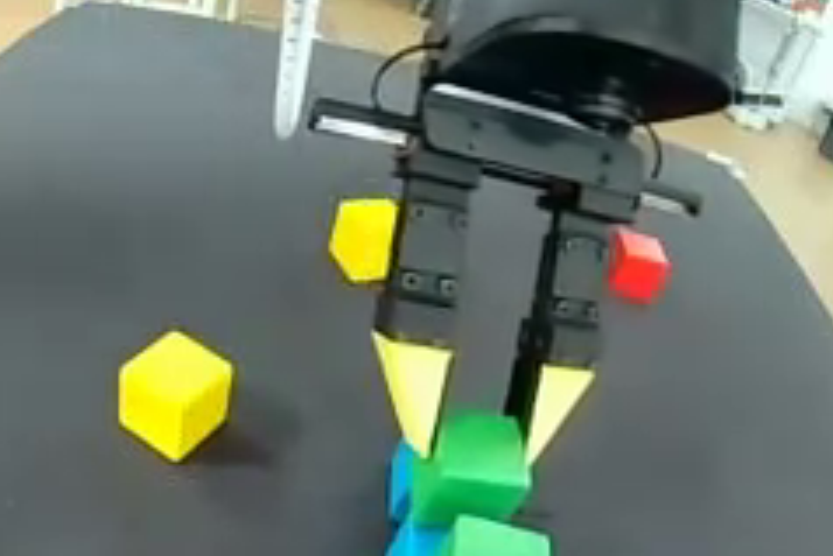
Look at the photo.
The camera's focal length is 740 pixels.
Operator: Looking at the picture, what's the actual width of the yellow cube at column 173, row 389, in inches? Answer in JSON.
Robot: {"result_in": 1.6}
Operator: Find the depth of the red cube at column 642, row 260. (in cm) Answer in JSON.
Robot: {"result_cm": 42.4}
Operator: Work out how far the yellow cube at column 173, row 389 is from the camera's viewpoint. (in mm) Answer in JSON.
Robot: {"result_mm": 254}
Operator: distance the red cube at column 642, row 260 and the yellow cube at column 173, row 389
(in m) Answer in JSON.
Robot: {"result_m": 0.294}
